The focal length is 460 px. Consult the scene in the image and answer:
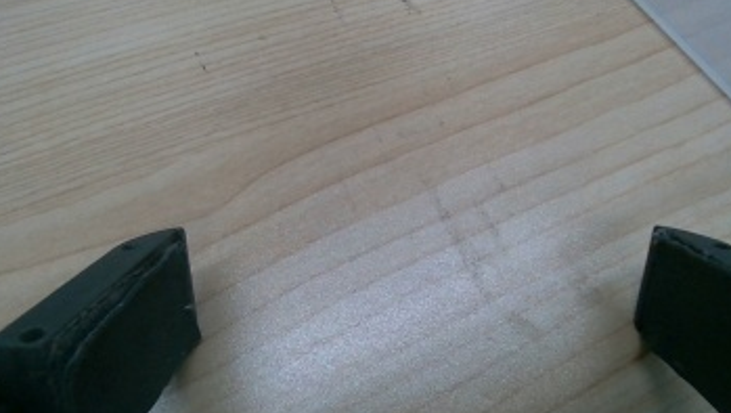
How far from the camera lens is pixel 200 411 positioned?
8.8cm

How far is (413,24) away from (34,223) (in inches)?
4.42

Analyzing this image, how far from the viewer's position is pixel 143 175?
11.3 centimetres

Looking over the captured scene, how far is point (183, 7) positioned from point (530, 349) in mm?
135

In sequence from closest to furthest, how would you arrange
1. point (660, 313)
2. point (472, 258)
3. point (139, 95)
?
point (660, 313), point (472, 258), point (139, 95)

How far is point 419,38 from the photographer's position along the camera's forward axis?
0.132 m

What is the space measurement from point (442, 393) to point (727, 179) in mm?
87

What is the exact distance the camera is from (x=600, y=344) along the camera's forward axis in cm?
9.3

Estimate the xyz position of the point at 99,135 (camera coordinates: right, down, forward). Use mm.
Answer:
(-69, -18, 118)

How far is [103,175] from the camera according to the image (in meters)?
0.113

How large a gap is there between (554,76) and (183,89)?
10.1 cm

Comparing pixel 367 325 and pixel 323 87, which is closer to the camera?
pixel 367 325

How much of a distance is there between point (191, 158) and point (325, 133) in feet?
0.112

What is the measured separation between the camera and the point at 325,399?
0.293 feet

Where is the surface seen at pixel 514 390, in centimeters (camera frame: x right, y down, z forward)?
(3.0, 3.7, 8.9)

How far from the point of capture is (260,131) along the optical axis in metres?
0.118

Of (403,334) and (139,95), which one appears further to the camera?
(139,95)

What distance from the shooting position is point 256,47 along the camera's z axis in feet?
0.430

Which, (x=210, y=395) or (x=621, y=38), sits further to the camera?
(x=621, y=38)

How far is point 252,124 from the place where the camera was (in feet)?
0.390

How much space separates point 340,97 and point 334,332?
2.44 inches

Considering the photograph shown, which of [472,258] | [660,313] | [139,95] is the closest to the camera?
[660,313]

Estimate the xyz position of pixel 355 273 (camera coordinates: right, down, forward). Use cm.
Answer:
(-0.2, 1.5, 10.1)
